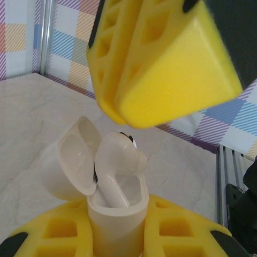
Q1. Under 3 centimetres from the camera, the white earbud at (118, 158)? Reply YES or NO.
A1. NO

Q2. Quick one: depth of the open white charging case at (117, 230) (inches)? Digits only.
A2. 2.5

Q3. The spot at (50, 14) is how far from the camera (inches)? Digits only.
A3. 28.8

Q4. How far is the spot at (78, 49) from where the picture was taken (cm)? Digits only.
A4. 77.4

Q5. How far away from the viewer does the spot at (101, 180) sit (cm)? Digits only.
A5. 6.9

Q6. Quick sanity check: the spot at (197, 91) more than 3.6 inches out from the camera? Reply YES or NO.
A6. NO

